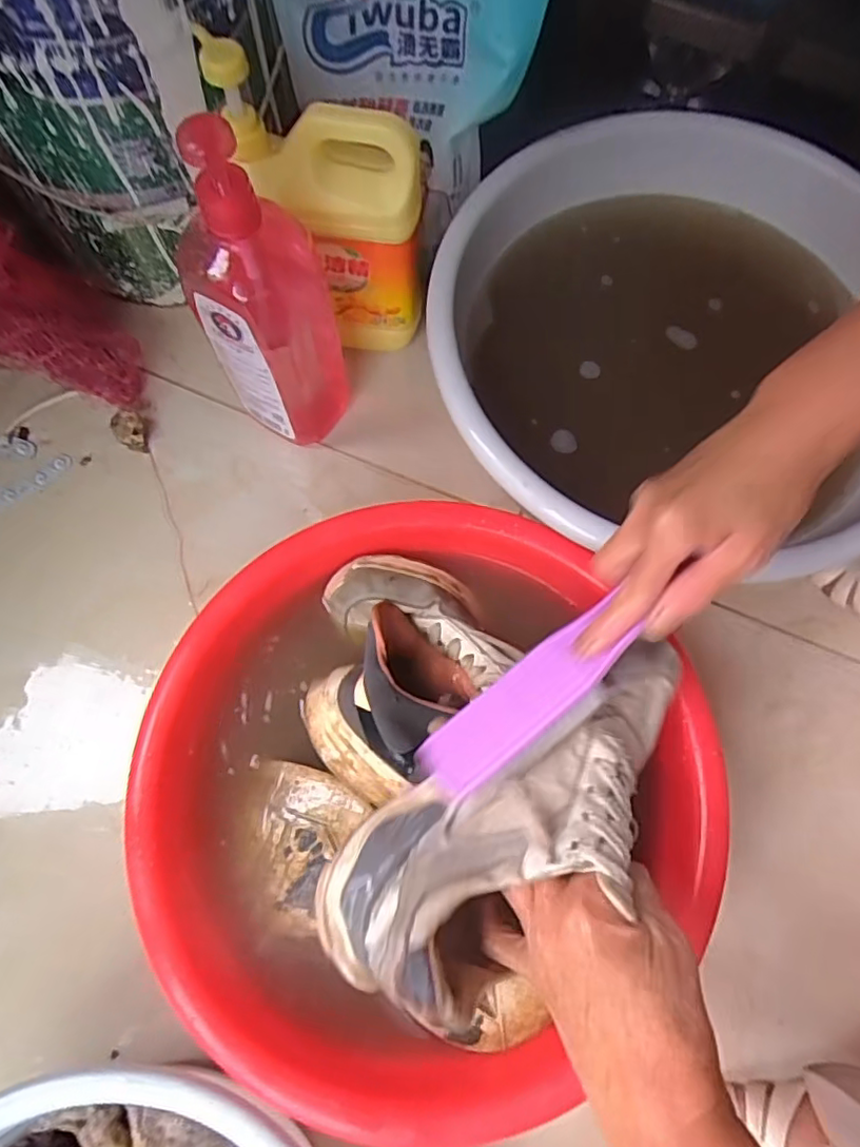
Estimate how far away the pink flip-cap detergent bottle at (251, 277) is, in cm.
48.7
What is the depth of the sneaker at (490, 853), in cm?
33.6
